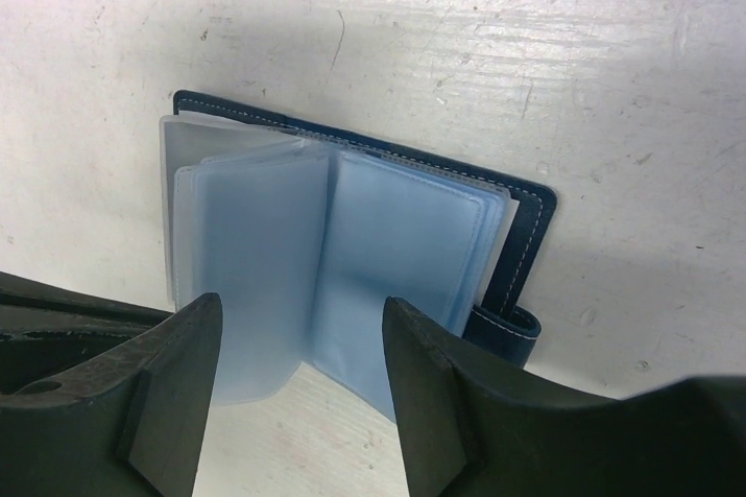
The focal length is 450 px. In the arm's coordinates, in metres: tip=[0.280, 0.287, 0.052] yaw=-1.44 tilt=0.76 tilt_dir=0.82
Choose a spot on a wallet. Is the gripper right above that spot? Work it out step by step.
Wallet: at (327, 221)
Where the gripper would land: (350, 271)
Error right in the image ~ -0.011 m
Error up in the image ~ 0.020 m
Image right, in the arm's axes = (cos(yaw), sin(yaw)) = (cos(-1.44), sin(-1.44)) = (0.130, -0.991)
Image up, in the arm's axes = (-sin(yaw), cos(yaw)) = (0.991, 0.130)
Move = error right * image right + error up * image up = -0.011 * (0.130, -0.991) + 0.020 * (0.991, 0.130) = (0.018, 0.014) m
Goal = tip + move = (0.280, 0.287) + (0.018, 0.014) = (0.298, 0.301) m
Length of the move = sqrt(0.018**2 + 0.014**2) = 0.023 m
Lined up (within 0.02 m)? 0.023 >= 0.02, so no
